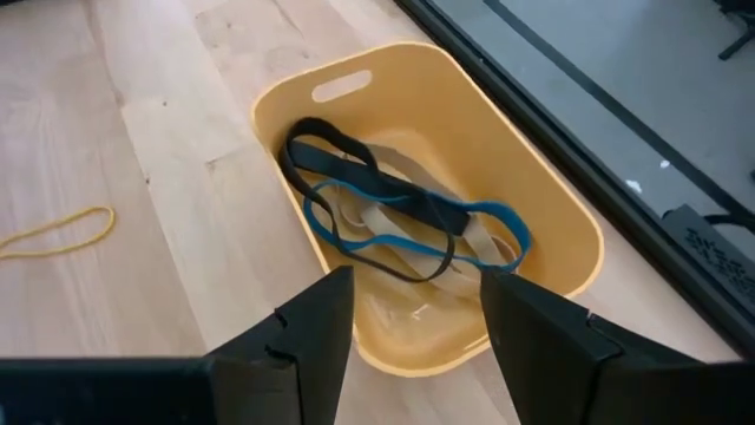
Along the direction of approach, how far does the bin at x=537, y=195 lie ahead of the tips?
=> Estimated 12.7 cm.
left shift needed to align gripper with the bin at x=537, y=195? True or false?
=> false
